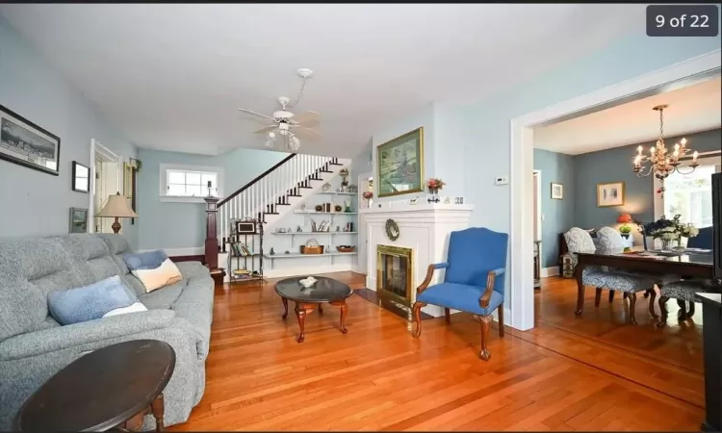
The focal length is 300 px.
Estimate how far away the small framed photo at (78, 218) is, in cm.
296.6
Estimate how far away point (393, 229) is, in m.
3.727
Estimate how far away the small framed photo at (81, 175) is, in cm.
298.6
